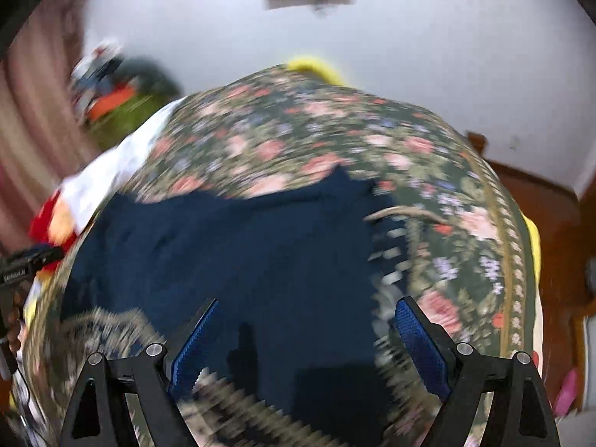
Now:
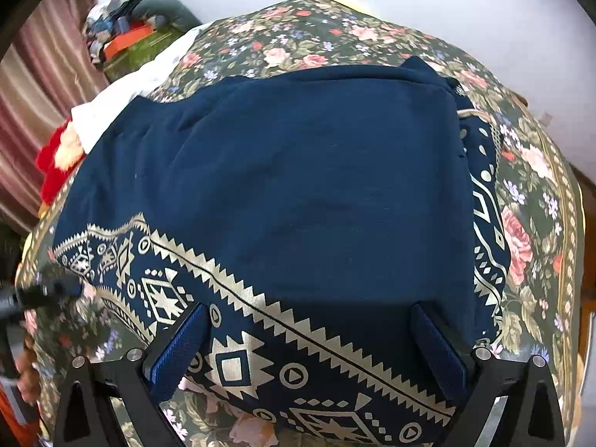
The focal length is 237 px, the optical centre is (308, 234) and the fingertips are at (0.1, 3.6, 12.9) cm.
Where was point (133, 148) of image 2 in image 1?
[121, 244]
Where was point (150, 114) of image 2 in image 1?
[134, 212]
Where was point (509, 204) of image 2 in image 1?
[434, 284]
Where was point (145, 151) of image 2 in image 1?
[132, 251]
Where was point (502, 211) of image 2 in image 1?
[421, 296]
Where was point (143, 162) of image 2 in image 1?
[132, 261]
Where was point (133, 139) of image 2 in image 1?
[121, 235]
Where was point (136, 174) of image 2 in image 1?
[126, 270]
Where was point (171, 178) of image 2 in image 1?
[156, 284]
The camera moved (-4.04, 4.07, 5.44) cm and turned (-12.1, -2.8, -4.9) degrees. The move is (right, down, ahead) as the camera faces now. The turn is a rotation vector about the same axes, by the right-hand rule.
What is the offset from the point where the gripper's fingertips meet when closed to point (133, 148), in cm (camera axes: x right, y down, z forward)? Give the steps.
Match in image 1: (121, 244)
Lens distortion: too large to triangulate
Depth ≈ 18.5 cm
Right of the camera ≈ -18.3 cm
Down from the camera ≈ -9.0 cm
From the fingertips = (right, down, depth) - fingertips = (-18.3, -9.0, 18.5) - (0.1, 3.6, 12.9) = (-18.4, -12.6, 5.6) cm
Between the fingers? no
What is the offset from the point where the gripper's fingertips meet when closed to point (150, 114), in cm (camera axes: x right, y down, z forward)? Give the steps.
Match in image 1: (134, 212)
Lens distortion: too large to triangulate
Depth ≈ 20.5 cm
Right of the camera ≈ -18.4 cm
Down from the camera ≈ -14.0 cm
From the fingertips = (right, down, depth) - fingertips = (-18.4, -14.0, 20.5) - (0.1, 3.6, 12.9) = (-18.5, -17.6, 7.6) cm
Between the fingers? no
